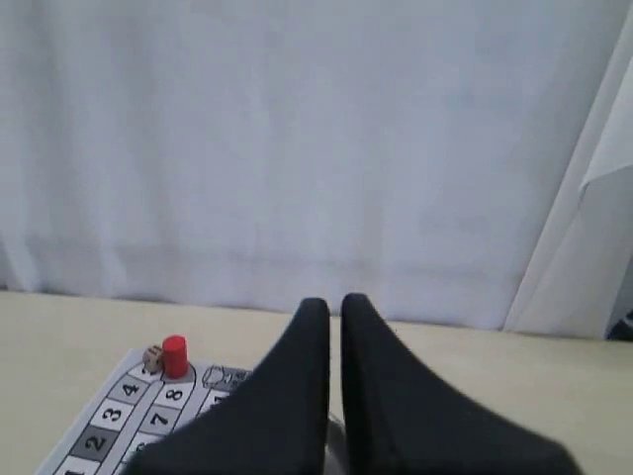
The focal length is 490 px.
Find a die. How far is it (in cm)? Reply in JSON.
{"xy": [152, 356], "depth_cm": 74.6}
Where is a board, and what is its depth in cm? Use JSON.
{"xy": [139, 406], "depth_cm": 69.7}
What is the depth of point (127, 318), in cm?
86.8
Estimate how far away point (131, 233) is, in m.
0.861
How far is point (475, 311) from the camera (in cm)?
89.5
